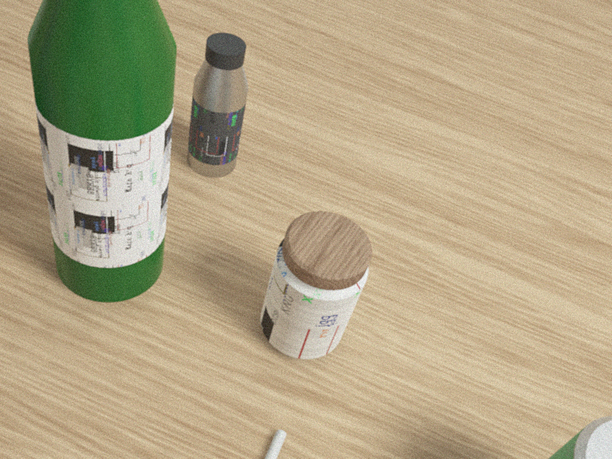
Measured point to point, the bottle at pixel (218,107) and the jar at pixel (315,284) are 18.4 cm apart.
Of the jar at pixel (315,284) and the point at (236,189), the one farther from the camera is the point at (236,189).
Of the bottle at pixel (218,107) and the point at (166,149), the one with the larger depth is the bottle at pixel (218,107).
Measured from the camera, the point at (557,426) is 46.4 cm away.
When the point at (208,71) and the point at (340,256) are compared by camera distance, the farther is the point at (208,71).
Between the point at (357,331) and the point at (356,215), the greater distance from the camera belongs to the point at (356,215).
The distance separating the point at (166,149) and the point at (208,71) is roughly 12.7 cm.
